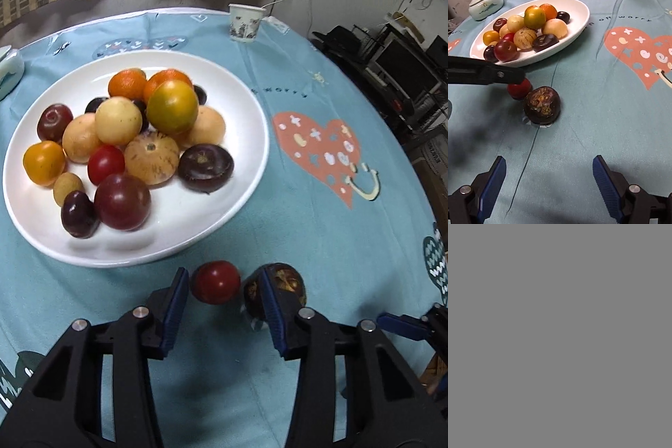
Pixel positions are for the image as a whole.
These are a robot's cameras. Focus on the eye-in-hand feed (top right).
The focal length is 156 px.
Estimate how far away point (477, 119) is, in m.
0.22
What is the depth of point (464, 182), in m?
0.17
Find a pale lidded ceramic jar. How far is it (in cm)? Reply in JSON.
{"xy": [484, 4], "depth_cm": 39.6}
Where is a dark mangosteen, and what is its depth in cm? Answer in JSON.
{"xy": [541, 105], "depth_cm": 17.3}
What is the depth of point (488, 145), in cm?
19.1
